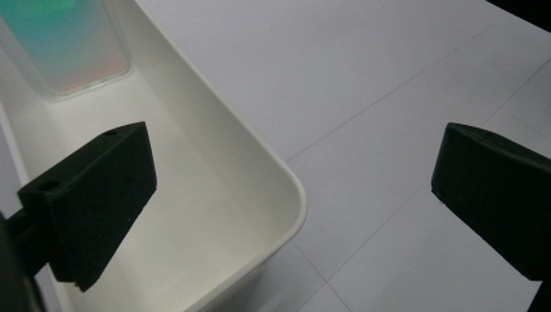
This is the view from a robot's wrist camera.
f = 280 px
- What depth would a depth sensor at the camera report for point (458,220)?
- Approximately 241 millimeters
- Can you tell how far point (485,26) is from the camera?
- Approximately 439 millimeters
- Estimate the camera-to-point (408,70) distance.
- Approximately 348 millimeters
